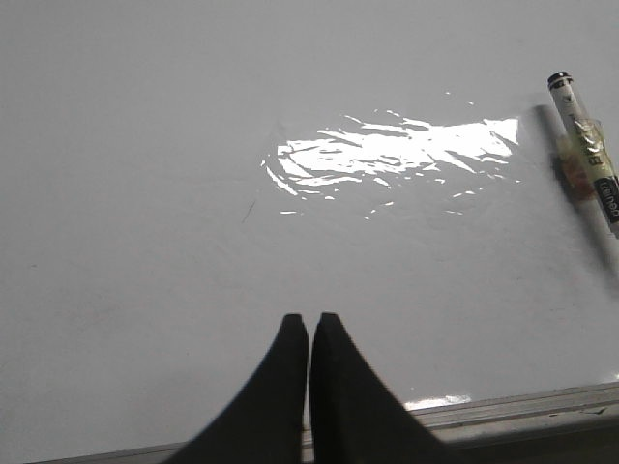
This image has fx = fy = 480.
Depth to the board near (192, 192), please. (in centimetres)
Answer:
29.6
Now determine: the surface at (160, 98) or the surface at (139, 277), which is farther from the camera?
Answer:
surface at (160, 98)
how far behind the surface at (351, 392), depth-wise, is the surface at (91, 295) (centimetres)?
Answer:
18.9
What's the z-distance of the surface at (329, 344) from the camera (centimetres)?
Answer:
9.5
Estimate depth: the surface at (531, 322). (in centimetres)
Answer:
27.8
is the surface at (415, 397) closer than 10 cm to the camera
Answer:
no
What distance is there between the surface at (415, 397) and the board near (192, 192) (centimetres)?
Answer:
17.5
